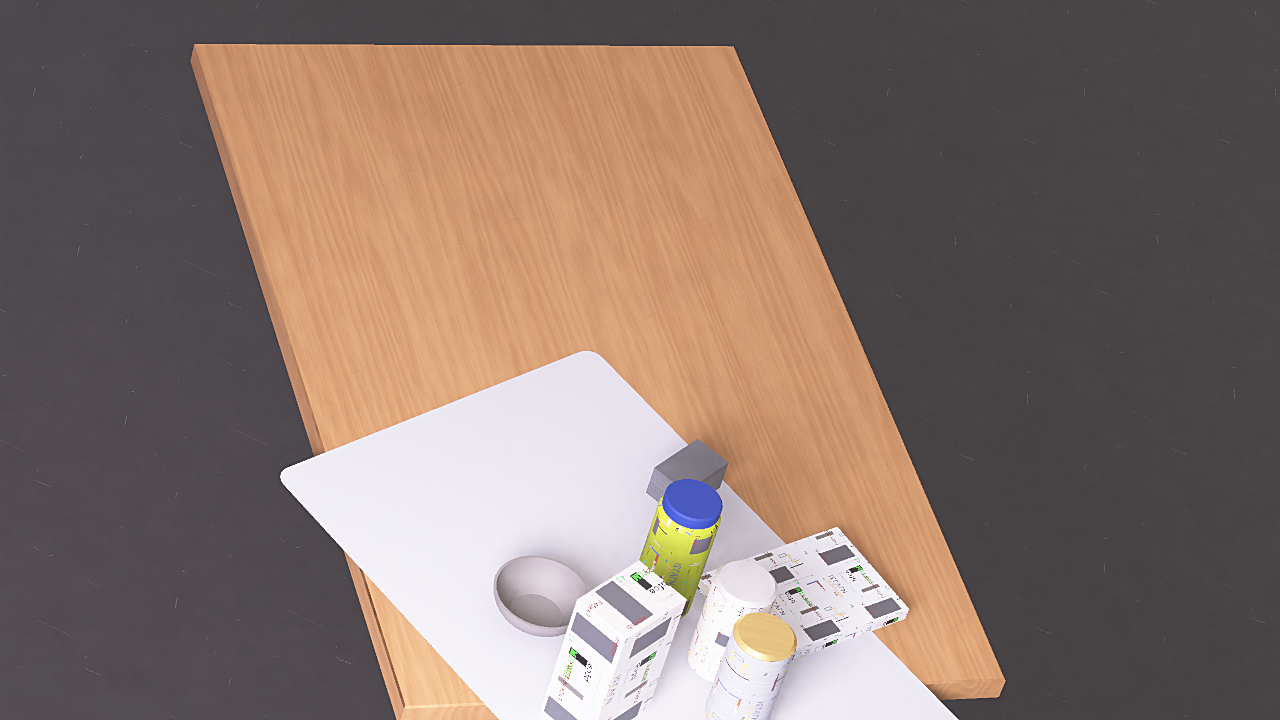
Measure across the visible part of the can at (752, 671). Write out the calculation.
True size ≈ 6.5 cm
Edges: (721, 660), (782, 682)
Size in the image = sqrt((782 - 721)^2 + (682 - 660)^2) = 65 px
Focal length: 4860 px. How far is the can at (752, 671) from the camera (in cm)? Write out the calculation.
Depth = focal length * true size / size in the image = 4860 * 6.5 / 65 = 486.0 cm
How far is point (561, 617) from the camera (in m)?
4.956
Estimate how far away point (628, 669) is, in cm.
478.6
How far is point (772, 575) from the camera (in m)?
5.059
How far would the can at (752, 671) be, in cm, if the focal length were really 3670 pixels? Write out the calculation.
Depth = focal length * true size / size in the image = 3670 * 6.5 / 65 = 367.0 cm
